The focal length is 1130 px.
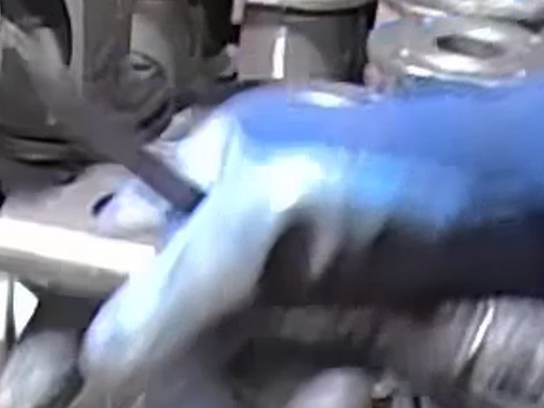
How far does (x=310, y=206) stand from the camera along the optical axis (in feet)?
0.850

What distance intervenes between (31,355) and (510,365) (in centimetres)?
12.4

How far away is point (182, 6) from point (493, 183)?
1.098 meters

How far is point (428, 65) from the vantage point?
1.049 m

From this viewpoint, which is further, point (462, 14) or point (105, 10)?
point (462, 14)

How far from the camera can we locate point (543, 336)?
0.272 metres

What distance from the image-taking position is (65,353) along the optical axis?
12.00 inches

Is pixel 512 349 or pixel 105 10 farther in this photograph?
pixel 105 10

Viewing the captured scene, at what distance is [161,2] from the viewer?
1.259 metres

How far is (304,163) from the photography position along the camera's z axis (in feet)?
0.862

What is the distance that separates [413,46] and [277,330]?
825mm

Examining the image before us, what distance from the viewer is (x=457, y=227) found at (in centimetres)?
26.8

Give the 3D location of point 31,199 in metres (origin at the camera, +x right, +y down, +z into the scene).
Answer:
(-0.162, -0.003, 0.754)

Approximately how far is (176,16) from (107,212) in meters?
0.629

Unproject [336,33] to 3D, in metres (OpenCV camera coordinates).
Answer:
(0.073, -0.193, 1.285)

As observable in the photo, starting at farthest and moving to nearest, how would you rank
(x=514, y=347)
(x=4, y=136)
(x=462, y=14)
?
1. (x=462, y=14)
2. (x=4, y=136)
3. (x=514, y=347)

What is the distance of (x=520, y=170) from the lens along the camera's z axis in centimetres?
27.0

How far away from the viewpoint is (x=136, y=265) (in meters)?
0.294

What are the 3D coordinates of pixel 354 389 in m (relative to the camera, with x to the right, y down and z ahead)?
(0.019, 0.043, 0.270)

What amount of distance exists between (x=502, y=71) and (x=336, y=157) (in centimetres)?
85.6

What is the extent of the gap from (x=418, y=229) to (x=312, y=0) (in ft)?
3.216

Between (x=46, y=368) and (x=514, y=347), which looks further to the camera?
(x=46, y=368)

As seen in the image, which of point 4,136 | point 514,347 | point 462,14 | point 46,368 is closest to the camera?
point 514,347
